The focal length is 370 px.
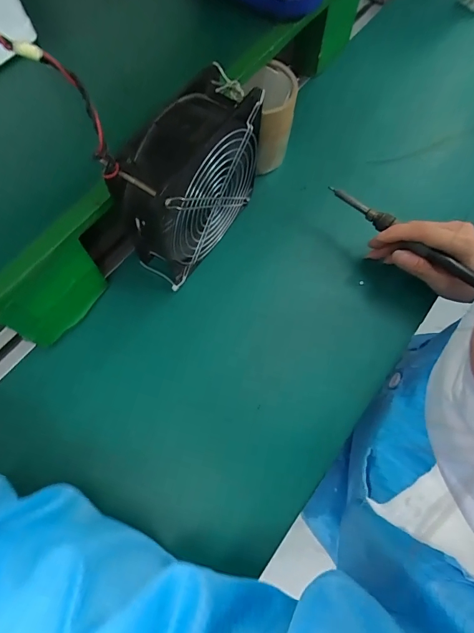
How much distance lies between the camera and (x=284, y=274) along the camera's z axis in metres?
0.45

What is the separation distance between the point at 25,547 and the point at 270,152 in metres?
0.43

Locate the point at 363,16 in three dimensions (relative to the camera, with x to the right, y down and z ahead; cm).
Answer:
(18.0, -42.7, 52.5)

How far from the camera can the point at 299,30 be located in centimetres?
40.5

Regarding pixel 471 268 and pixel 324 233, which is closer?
pixel 471 268

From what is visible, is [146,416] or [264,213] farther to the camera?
[264,213]

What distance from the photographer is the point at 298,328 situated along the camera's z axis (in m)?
0.44

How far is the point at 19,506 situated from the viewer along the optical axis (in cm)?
26.8

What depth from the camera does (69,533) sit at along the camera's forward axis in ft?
0.88

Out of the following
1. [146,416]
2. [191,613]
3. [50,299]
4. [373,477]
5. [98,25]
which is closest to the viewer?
[191,613]

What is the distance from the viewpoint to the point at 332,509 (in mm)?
455

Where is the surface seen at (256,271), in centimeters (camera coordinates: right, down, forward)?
(2.4, -5.5, 45.1)

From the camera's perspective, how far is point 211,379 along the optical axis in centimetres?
43.4

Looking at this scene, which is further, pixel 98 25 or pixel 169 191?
pixel 98 25

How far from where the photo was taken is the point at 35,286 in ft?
0.99

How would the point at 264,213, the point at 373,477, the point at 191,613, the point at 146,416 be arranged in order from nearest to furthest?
the point at 191,613, the point at 373,477, the point at 146,416, the point at 264,213

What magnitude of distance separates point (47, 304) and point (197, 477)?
0.23m

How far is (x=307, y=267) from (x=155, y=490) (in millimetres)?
295

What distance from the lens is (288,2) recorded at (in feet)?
1.25

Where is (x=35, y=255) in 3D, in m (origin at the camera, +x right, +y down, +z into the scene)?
(-0.159, -0.048, 0.291)

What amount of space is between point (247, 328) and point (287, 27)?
12.98 inches

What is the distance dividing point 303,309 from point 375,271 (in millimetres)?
91

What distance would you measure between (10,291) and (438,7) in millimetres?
660
